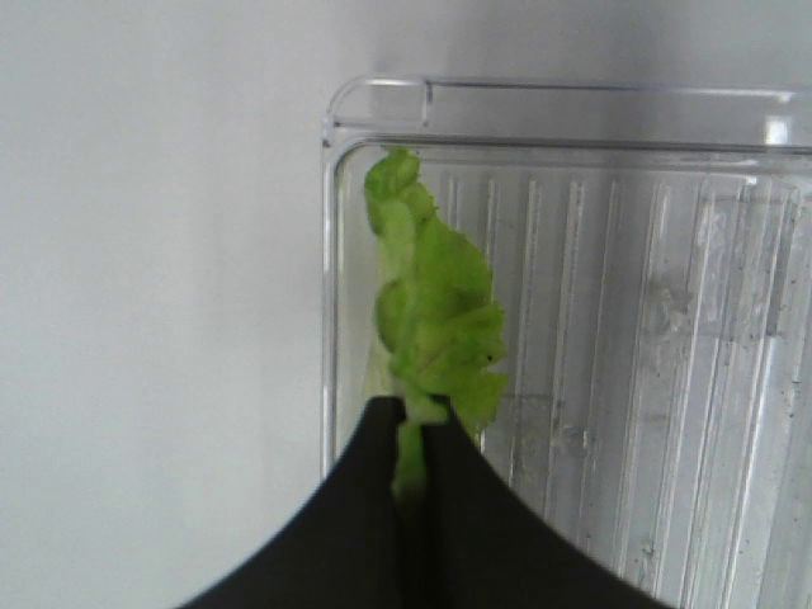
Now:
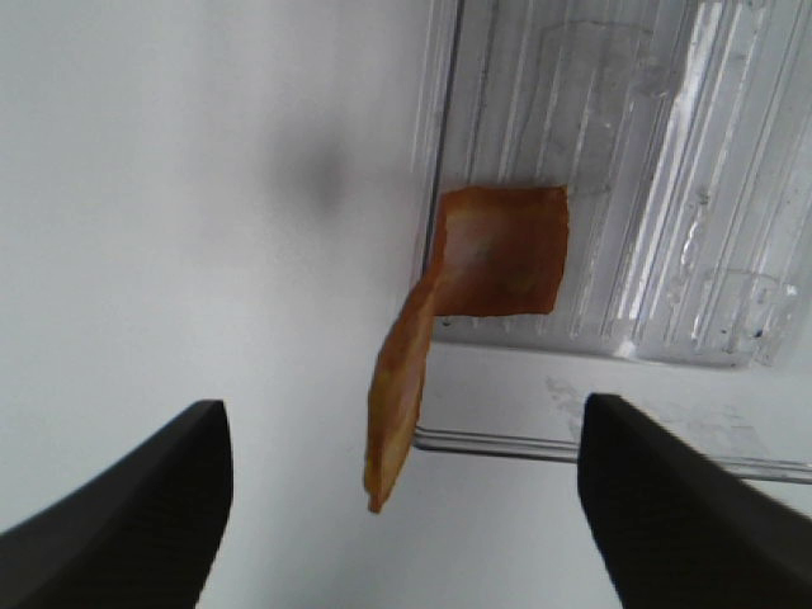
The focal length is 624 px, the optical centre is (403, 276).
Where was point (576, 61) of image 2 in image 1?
[494, 433]
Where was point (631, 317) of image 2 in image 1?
out of view
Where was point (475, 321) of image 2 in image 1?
out of view
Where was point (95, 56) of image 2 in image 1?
[48, 461]
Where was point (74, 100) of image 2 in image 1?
[31, 498]
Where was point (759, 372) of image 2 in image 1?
out of view
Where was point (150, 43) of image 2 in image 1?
[95, 447]
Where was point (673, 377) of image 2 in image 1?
out of view
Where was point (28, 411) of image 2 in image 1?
out of view
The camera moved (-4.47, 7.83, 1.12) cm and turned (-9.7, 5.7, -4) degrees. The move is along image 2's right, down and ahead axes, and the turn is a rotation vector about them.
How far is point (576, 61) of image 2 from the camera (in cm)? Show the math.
Same point in image 1: (494, 433)
Lens distortion: small
With the camera's turn undone = (494, 433) rotated by (9.7, -5.7, 4) degrees = (422, 327)
Shift in y = 327 - 61 = 266 px
Pixels from centre = 327 - 276 = 51 px
Depth = (focal length * move down - pixels from centre * move ahead) / shift = (624 * 7.83 - 51 * 1.12) / 266 = (4885.92 - 57.12) / 266 = 4828.8 / 266 = 18.2 cm
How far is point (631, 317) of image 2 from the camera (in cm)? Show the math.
Same point in image 1: out of view, so can't triangulate
Estimated depth ≈ 21.4 cm
